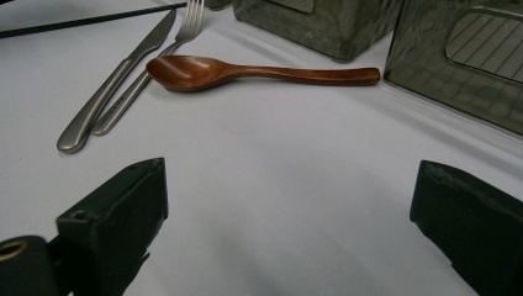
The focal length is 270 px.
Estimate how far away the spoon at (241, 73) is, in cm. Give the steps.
True size ≈ 17.6 cm
Opposite edges: (149, 73), (379, 73)
Size in pixels = 379 − 149 = 230 px
Distance = focal length × true size / size in pixels = 270 × 17.6 / 230 = 20.7 cm
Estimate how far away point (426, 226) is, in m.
0.08
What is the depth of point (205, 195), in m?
0.15
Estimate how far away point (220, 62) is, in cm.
21.4
